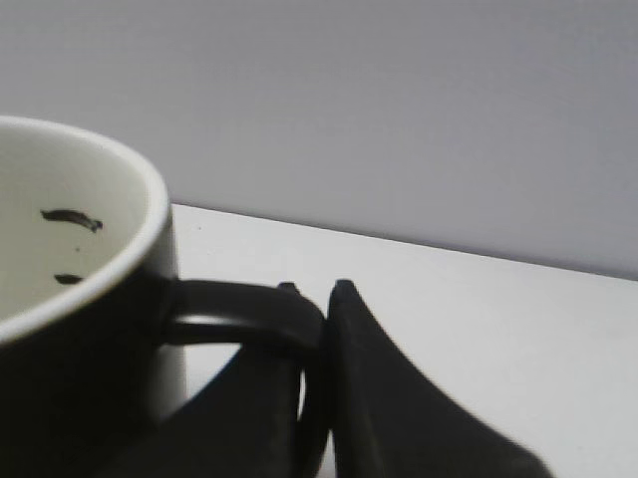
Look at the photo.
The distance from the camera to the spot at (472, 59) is 11.1 in.
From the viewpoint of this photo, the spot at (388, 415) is 2.7 in away.
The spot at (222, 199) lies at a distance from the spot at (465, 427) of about 12.4 in.
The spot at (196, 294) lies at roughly 3.5 in from the camera.
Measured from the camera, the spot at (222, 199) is 14.3 in away.
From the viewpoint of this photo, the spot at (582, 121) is 11.5 in away.
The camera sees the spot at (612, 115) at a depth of 11.3 in.
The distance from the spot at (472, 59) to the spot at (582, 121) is 3.0 in.
